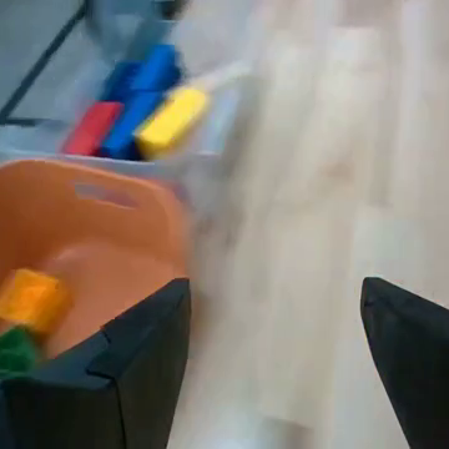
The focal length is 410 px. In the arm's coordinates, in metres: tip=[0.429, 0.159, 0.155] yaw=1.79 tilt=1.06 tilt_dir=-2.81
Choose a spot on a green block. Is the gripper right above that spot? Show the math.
Green block: pixel (8, 356)
Going straight down, the gripper lands at: (308, 428)
Error right in the image ~ -0.169 m
Error up in the image ~ 0.037 m
Image right, in the arm's axes = (cos(yaw), sin(yaw)) = (cos(1.79), sin(1.79)) = (-0.217, 0.976)
Image up, in the arm's axes = (-sin(yaw), cos(yaw)) = (-0.976, -0.217)
Move = error right * image right + error up * image up = -0.169 * (-0.217, 0.976) + 0.037 * (-0.976, -0.217) = (0.001, -0.173) m
Target = tip + move = (0.429, 0.159) + (0.001, -0.173) = (0.430, -0.014) m
Length of the move = sqrt(0.001**2 + (-0.173)**2) = 0.173 m
Lined up (within 0.02 m)? 0.173 >= 0.02, so no
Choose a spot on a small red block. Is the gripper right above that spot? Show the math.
Small red block: pixel (91, 130)
Going straight down, the gripper lands at: (308, 428)
Error right in the image ~ -0.146 m
Error up in the image ~ 0.210 m
Image right, in the arm's axes = (cos(yaw), sin(yaw)) = (cos(1.79), sin(1.79)) = (-0.217, 0.976)
Image up, in the arm's axes = (-sin(yaw), cos(yaw)) = (-0.976, -0.217)
Move = error right * image right + error up * image up = -0.146 * (-0.217, 0.976) + 0.210 * (-0.976, -0.217) = (-0.173, -0.188) m
Target = tip + move = (0.429, 0.159) + (-0.173, -0.188) = (0.256, -0.029) m
Length of the move = sqrt((-0.173)**2 + (-0.188)**2) = 0.255 m
Lined up (within 0.02 m)? 0.255 >= 0.02, so no
